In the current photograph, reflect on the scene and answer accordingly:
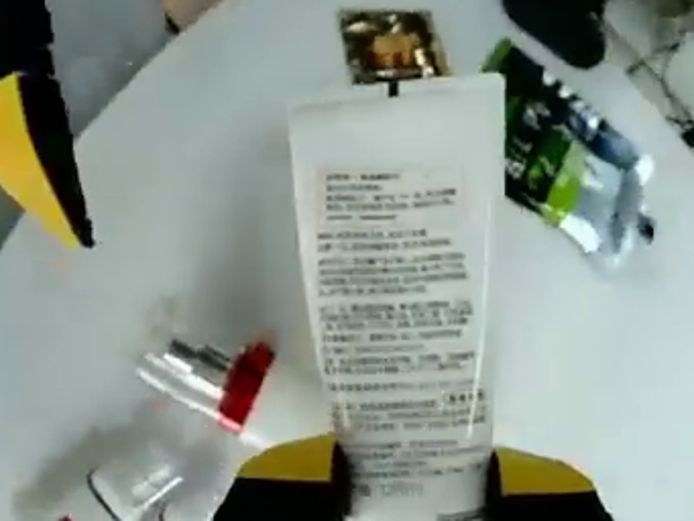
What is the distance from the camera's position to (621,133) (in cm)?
27.2

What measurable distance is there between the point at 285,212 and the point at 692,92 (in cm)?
191.7

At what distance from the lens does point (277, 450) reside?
97 mm

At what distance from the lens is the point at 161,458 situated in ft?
0.513

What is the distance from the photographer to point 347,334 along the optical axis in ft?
0.337

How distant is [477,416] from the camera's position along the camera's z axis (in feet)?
0.313

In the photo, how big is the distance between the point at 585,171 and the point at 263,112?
205 millimetres

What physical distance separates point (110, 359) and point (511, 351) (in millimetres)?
205

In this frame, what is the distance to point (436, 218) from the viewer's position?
10.4 cm

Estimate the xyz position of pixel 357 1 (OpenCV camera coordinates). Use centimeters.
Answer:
(0.1, -16.2, 23.6)

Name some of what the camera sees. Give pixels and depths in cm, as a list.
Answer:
- red cap (243,383): 15.6 cm

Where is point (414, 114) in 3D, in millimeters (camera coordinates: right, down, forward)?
(17, -39, 110)

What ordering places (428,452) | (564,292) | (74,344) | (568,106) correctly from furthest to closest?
(568,106) → (564,292) → (74,344) → (428,452)

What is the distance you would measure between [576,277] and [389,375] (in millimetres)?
192

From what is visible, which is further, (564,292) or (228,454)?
(564,292)

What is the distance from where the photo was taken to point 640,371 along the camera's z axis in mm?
242

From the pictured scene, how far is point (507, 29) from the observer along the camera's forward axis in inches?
10.28
